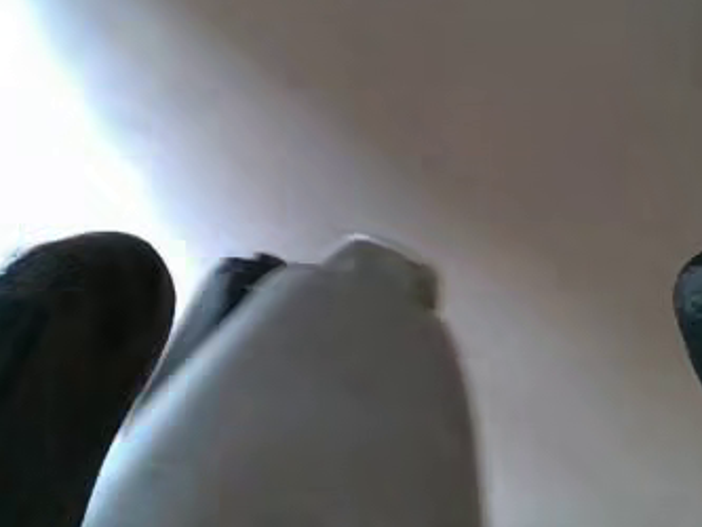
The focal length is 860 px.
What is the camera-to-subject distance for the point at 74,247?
3.33 inches

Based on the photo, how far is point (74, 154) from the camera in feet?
1.858

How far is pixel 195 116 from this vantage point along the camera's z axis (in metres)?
0.556

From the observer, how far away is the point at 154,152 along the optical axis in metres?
0.560

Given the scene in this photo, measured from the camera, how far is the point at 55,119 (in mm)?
567

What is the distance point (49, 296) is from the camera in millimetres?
75

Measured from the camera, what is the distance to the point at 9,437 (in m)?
0.067
